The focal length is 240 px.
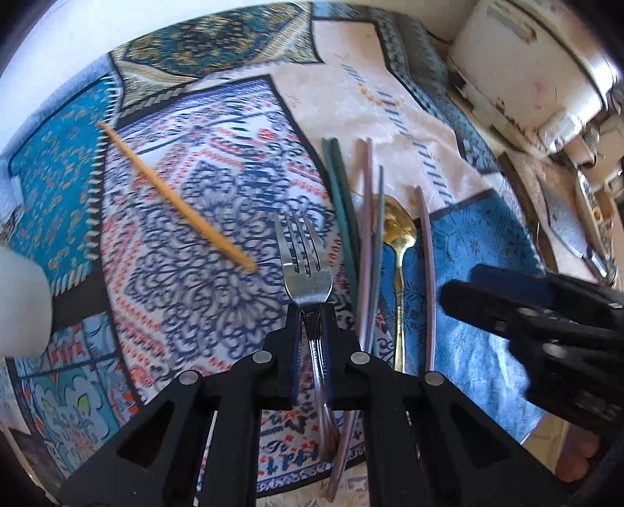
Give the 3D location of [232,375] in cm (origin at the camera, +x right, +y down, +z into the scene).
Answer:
(-2.6, 4.1, 6.8)

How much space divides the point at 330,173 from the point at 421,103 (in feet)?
0.598

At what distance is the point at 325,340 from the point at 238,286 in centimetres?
6.6

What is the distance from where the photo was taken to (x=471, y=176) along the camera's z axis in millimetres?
185

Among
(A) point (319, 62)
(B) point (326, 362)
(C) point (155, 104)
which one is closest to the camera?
(B) point (326, 362)

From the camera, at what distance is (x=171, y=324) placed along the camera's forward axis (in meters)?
0.119

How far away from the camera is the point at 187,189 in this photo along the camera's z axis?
146 mm

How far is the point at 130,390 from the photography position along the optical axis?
10.0cm

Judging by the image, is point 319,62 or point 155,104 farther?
point 319,62

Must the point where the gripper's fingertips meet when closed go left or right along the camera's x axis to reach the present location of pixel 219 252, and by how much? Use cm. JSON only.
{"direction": "left", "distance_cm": 5.6}

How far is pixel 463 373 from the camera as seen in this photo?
137mm

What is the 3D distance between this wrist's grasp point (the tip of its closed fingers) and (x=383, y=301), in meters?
0.047

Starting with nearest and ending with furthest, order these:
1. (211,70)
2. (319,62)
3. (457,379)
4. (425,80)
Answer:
(457,379)
(211,70)
(319,62)
(425,80)

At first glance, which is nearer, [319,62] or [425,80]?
[319,62]

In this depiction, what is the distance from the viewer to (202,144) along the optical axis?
158 millimetres

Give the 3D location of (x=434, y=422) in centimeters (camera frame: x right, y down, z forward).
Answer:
(3.5, 4.9, 4.8)

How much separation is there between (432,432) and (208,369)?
117 millimetres

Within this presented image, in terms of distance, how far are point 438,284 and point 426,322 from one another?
0.097 ft

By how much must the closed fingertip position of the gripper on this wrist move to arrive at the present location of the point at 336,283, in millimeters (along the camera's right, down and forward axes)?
(14, -15, 13)

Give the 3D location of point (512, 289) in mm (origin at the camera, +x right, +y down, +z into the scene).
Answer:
(91, 17, 80)

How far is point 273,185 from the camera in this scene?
0.505 ft

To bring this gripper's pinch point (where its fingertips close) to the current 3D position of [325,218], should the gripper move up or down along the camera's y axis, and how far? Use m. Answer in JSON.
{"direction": "up", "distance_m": 0.055}

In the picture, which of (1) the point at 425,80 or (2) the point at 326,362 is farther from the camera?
(1) the point at 425,80

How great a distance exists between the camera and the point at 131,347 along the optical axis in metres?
0.109

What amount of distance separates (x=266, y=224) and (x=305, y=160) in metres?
0.057

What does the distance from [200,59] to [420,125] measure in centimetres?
25.9

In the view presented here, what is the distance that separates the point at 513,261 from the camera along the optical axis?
0.175 meters
